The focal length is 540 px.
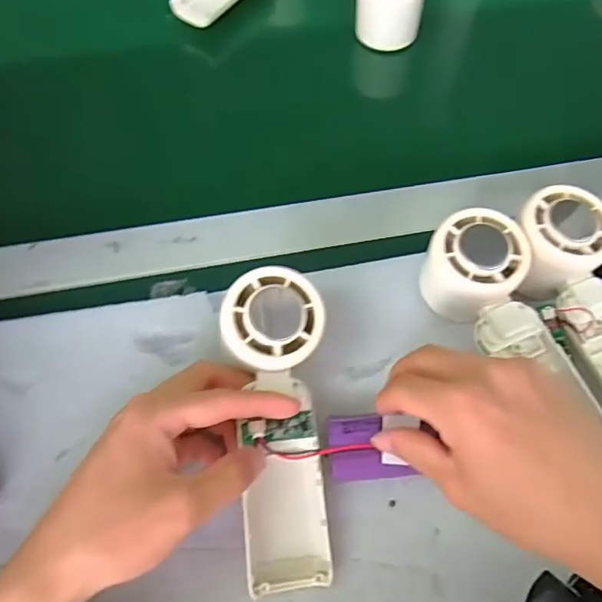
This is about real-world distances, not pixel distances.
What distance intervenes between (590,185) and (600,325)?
0.495 feet

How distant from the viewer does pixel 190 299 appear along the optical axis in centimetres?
35.5

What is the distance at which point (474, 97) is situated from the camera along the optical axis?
74.4cm

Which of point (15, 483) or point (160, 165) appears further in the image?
point (160, 165)

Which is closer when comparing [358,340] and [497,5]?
[358,340]

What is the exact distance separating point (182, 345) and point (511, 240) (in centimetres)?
21.2

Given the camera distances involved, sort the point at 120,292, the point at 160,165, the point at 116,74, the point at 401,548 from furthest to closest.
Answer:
the point at 160,165, the point at 116,74, the point at 120,292, the point at 401,548

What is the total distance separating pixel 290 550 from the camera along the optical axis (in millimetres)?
286

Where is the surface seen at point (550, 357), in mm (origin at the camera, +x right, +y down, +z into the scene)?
(149, 33, 316)

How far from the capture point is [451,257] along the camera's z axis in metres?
0.31

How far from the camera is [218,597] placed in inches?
11.14

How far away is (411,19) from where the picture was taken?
0.45m

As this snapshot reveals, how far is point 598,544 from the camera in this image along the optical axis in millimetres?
213

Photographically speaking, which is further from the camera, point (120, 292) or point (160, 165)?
point (160, 165)

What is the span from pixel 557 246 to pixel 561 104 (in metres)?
0.44

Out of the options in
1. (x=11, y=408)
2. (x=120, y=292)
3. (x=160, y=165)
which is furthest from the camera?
(x=160, y=165)

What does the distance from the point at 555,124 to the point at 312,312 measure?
0.54 metres

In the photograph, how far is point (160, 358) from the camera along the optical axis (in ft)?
1.12

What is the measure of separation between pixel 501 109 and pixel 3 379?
671mm

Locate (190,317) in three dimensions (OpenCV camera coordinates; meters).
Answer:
(-0.071, 0.010, 0.351)

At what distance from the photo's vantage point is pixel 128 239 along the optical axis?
0.39m

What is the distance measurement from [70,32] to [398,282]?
594 mm

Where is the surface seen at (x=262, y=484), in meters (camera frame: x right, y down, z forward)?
(-0.020, 0.099, 0.293)
